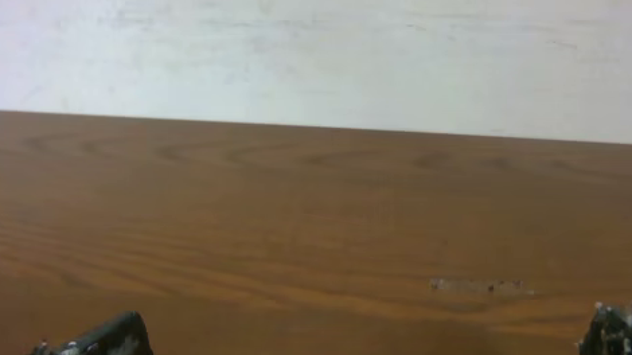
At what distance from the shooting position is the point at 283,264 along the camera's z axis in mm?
376

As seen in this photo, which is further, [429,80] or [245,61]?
[245,61]

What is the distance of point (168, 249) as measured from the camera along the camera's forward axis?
0.404 metres

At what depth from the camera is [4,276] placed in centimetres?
38.6

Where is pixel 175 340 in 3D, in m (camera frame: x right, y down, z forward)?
(-0.098, 0.115, 0.311)

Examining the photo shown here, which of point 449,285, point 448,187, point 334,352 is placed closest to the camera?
point 334,352

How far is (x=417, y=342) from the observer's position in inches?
11.49

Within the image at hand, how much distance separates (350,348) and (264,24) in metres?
0.442

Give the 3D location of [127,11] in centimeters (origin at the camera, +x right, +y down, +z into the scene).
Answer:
(-25.3, -22.4, 62.4)

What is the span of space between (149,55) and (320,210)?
0.374 metres

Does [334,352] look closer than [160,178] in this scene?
Yes

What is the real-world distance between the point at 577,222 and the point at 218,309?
33.7cm

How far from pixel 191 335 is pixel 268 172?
240mm

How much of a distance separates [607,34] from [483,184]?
24.3 cm

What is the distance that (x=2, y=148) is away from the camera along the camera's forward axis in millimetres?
622

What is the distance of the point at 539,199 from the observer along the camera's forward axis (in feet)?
1.433

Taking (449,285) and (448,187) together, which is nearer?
(449,285)

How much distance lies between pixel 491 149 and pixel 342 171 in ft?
0.650

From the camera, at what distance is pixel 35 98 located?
73.1cm

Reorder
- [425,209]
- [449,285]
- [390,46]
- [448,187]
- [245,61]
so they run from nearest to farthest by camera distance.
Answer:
[449,285] < [425,209] < [448,187] < [390,46] < [245,61]

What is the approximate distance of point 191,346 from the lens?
307 millimetres

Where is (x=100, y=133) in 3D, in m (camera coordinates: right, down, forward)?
(-0.302, -0.061, 0.648)

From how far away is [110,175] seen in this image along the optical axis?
1.755 feet
